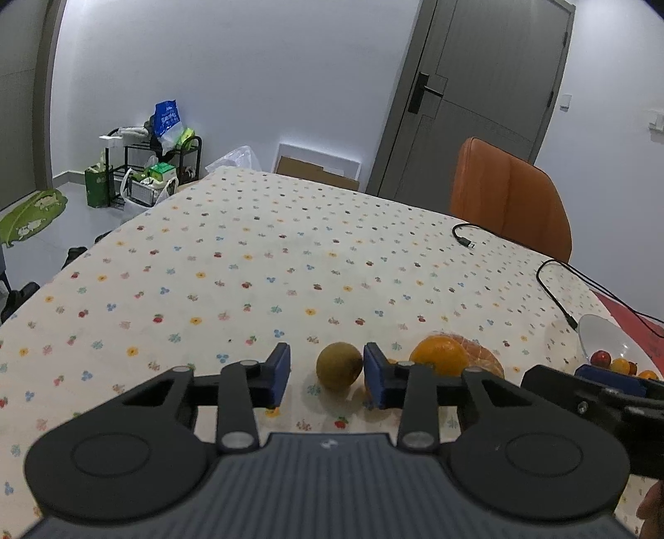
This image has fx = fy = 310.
Side to side, the width of the brown fuzzy kiwi is about 28 mm.
The camera sees the brown fuzzy kiwi at a depth of 163 mm.
